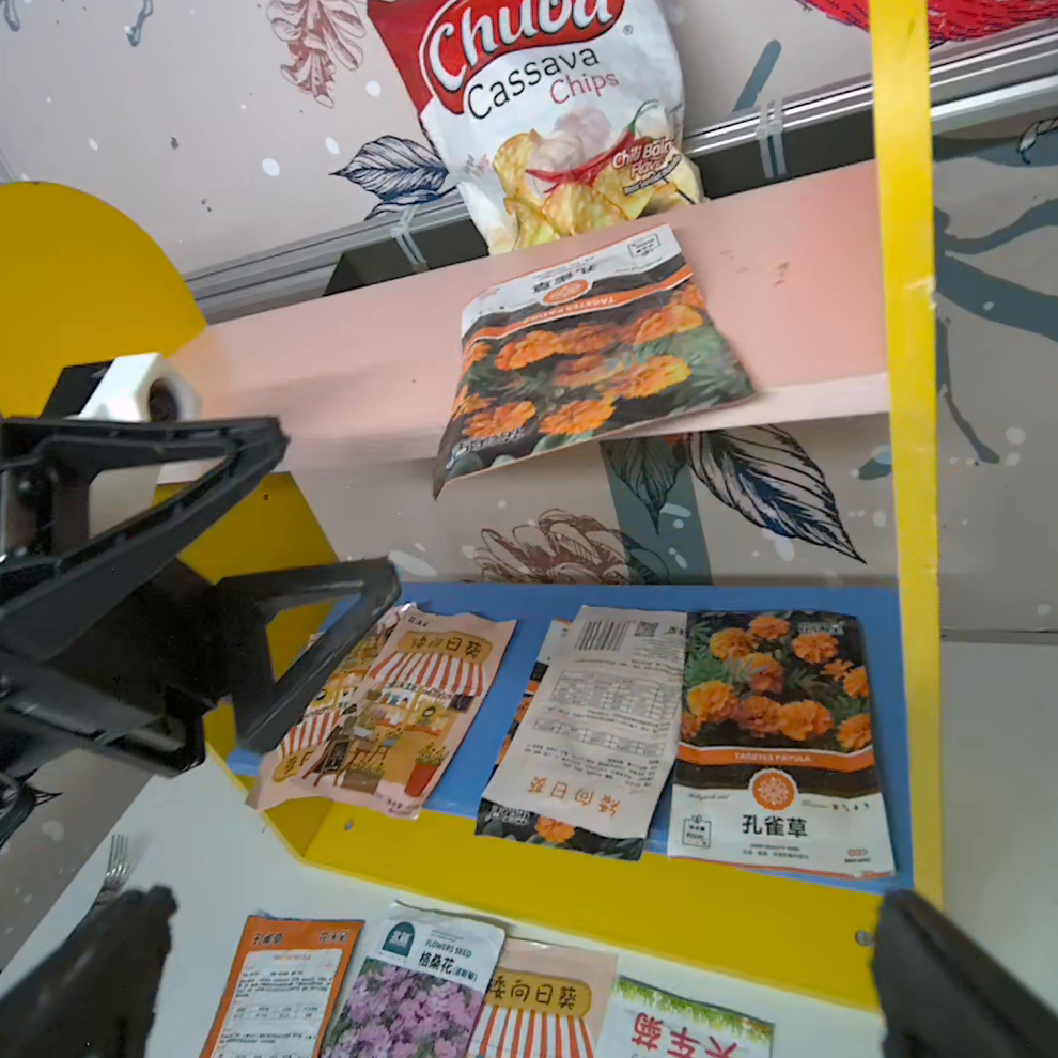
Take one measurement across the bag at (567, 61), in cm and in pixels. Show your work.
Real size ≈ 16.5 cm
Edge pixels: (414, 103), (670, 34)
Size in the image = sqrt((670 - 414)^2 + (103 - 34)^2) = 265 px
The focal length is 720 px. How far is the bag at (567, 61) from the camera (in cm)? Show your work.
Distance from the camera = focal length * real size / size in the image = 720 * 16.5 / 265 = 44.8 cm
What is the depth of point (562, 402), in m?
0.253
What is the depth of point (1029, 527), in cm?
59.4
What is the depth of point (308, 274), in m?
0.636
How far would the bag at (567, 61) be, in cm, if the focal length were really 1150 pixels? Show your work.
Distance from the camera = focal length * real size / size in the image = 1150 * 16.5 / 265 = 71.6 cm
